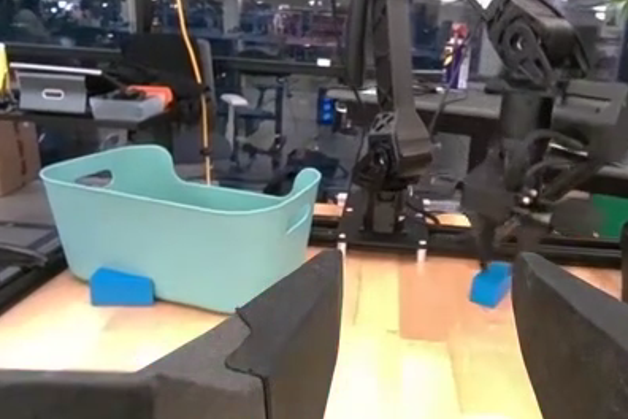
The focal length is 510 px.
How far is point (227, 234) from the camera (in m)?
0.48
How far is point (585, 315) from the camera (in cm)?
7.5
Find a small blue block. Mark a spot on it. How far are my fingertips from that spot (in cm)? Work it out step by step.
Where the fingertips would meet: at (429, 276), depth: about 11.0 cm
Small blue block: at (118, 289), depth: about 50.9 cm
Ahead = object depth - fingertip depth = 50.9 - 11.0 = 39.9 cm
Right of the fingertips: about -27.4 cm
Down from the fingertips: about 8.4 cm
Straight-line distance = sqrt(ahead^2 + right^2 + down^2) = sqrt(39.9^2 + (-27.4)^2 + 8.4^2) = 49.1 cm
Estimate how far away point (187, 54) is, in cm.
241.9
